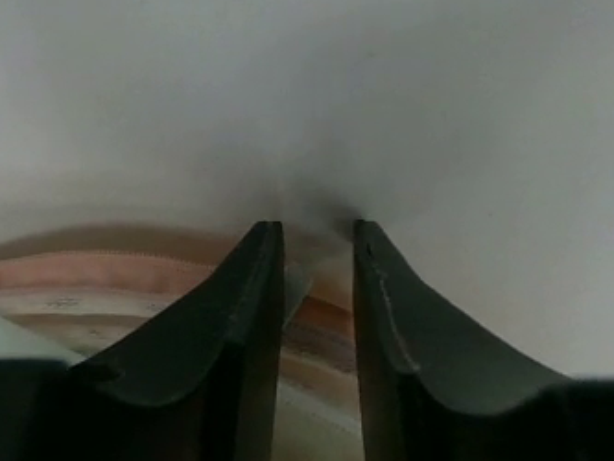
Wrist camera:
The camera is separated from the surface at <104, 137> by 5.9in.
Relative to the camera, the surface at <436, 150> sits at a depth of 5.2in.
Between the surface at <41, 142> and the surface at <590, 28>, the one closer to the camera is the surface at <590, 28>.
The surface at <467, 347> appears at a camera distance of 3.3in.
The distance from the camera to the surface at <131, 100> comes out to 5.5in.
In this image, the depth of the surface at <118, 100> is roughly 5.6in.
